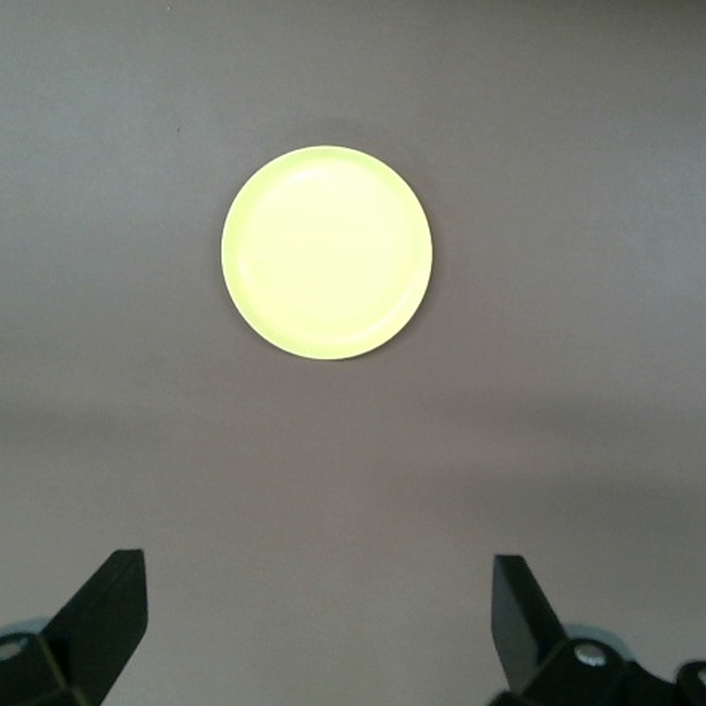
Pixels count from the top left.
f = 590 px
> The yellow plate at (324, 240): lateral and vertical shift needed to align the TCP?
Left 2.1 cm, then up 11.7 cm.
